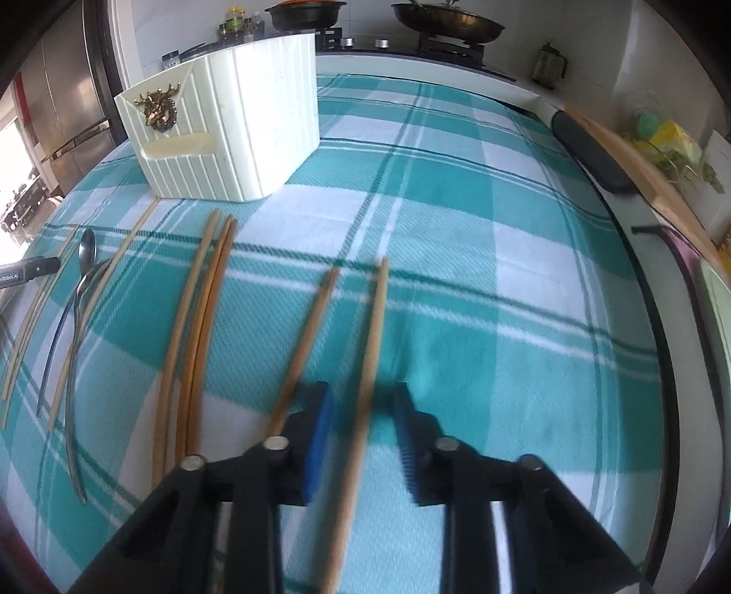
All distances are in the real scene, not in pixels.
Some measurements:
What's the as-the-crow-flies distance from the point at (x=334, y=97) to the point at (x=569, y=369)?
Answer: Close to 47.4 centimeters.
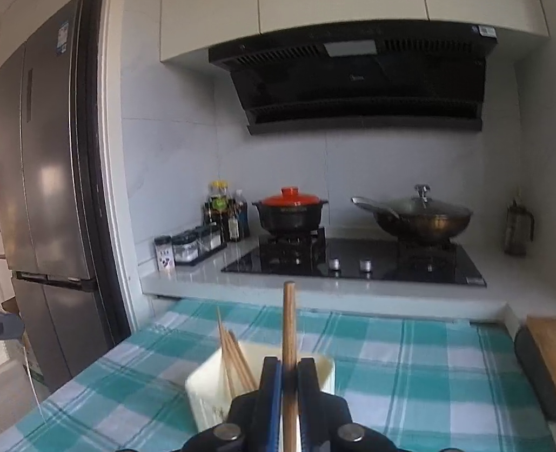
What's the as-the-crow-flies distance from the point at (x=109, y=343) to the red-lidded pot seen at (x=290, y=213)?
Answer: Close to 78.0 centimeters.
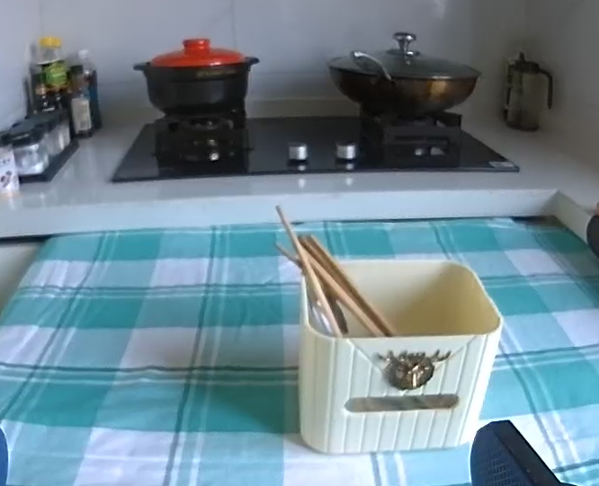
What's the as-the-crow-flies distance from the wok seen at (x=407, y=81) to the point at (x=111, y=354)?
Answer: Close to 71.9 centimeters.
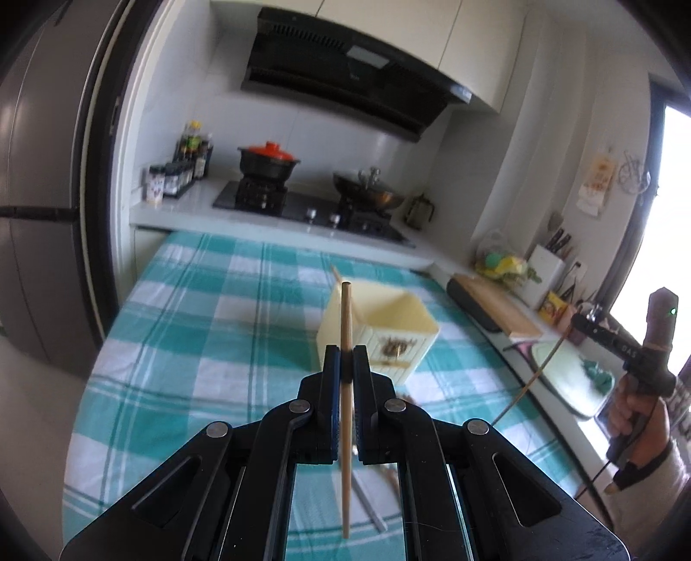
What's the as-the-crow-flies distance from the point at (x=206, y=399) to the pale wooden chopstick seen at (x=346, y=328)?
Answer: Close to 27.8 centimeters.
